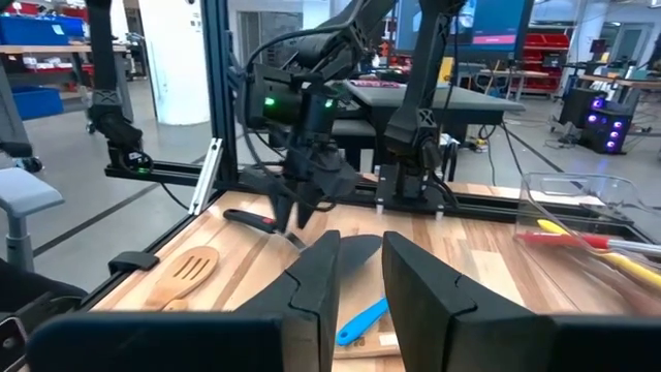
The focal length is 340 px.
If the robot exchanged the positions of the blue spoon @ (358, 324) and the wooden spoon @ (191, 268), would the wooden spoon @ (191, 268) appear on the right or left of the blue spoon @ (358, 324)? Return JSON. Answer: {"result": "right"}
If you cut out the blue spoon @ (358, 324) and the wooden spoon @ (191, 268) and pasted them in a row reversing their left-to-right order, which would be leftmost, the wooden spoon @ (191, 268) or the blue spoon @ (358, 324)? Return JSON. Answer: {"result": "the blue spoon"}
